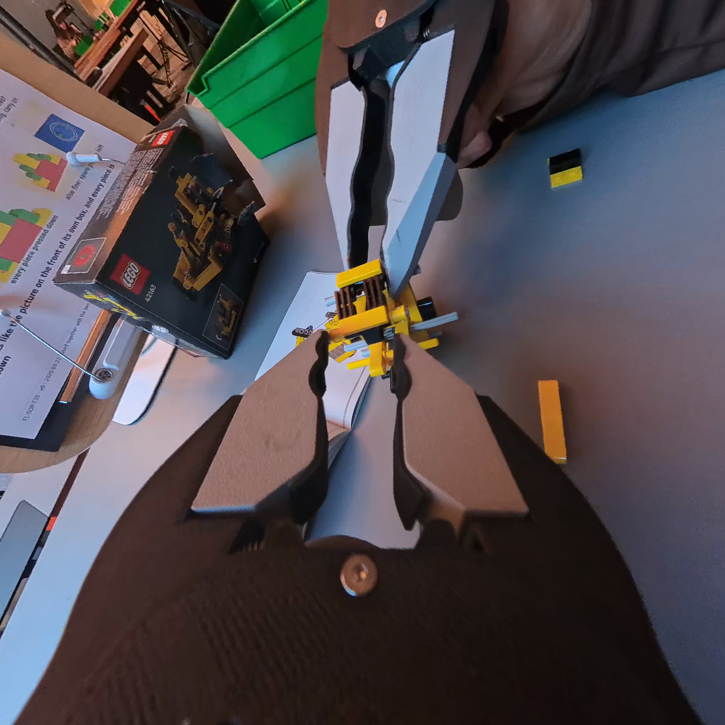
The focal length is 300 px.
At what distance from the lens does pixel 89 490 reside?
316mm

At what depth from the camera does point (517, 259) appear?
190 millimetres

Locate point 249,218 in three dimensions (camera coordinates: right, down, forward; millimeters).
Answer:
(-110, -139, 295)

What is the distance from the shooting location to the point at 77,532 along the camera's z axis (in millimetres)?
298

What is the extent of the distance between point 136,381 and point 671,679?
43.4 cm

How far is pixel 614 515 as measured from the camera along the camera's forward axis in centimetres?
12.6

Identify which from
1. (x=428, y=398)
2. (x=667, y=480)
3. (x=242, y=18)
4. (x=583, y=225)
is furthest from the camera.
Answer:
(x=242, y=18)

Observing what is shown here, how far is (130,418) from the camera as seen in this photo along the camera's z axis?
326 millimetres

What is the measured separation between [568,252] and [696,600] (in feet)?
0.54

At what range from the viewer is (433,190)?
0.13 m

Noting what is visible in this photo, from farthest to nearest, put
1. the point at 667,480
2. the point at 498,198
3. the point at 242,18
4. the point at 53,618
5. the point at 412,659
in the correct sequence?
the point at 242,18 > the point at 53,618 > the point at 498,198 > the point at 667,480 > the point at 412,659

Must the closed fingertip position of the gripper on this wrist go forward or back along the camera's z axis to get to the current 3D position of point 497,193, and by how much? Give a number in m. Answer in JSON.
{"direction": "forward", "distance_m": 0.064}

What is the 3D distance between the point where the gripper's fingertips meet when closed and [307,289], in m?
0.14

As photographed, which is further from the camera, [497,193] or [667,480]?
[497,193]

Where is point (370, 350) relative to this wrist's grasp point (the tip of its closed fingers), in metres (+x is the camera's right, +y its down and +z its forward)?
(0.004, 0.009, 0.003)

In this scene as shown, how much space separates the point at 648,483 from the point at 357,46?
229mm

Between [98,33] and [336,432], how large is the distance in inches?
251.29

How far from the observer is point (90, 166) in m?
0.28

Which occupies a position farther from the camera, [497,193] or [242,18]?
[242,18]

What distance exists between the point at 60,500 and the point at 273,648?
17.97 inches

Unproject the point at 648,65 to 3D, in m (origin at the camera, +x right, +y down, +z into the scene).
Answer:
(0.167, -0.174, 0.178)

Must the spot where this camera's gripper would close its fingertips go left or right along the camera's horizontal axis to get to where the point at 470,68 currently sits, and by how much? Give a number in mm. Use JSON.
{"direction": "right", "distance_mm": 40}

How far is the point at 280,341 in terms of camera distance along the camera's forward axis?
0.855ft

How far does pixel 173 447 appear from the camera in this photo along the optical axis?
278mm

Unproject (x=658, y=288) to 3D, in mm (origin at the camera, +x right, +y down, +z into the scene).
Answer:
(145, -36, 149)

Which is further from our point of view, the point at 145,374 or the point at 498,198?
the point at 145,374

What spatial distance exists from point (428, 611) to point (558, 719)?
17 millimetres
